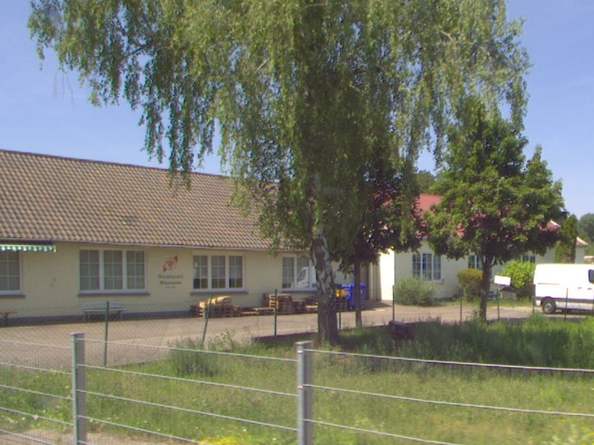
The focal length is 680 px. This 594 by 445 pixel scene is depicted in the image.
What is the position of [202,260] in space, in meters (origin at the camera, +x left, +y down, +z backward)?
(3.95, 1.63, -30.30)

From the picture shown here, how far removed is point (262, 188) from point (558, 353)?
7271 millimetres

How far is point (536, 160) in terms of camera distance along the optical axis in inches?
975

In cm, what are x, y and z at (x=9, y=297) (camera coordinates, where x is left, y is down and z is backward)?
(997, 264, -2549)

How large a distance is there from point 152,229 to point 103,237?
2334 millimetres

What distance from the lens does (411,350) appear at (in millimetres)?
12876

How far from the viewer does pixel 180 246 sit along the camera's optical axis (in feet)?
94.4

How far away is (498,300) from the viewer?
3959 cm

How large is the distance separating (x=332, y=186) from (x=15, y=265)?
1569cm

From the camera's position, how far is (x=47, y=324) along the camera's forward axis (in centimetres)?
2517

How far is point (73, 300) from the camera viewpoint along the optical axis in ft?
87.8

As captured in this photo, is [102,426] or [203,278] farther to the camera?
[203,278]

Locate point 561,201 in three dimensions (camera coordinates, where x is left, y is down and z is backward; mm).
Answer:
(-9432, -775, -23481)

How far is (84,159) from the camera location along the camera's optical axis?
32.7 m

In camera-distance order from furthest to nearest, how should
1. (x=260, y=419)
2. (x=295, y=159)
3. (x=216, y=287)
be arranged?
(x=216, y=287), (x=295, y=159), (x=260, y=419)

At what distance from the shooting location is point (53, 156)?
105 feet

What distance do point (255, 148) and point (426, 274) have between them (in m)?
28.7

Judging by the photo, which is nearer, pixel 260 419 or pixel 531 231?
pixel 260 419

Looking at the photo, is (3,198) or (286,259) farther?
(286,259)

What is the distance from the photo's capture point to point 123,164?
111 feet

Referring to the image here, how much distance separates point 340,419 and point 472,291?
3221 cm

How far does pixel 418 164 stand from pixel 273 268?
20.3m

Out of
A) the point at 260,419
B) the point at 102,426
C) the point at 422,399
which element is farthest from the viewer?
the point at 422,399
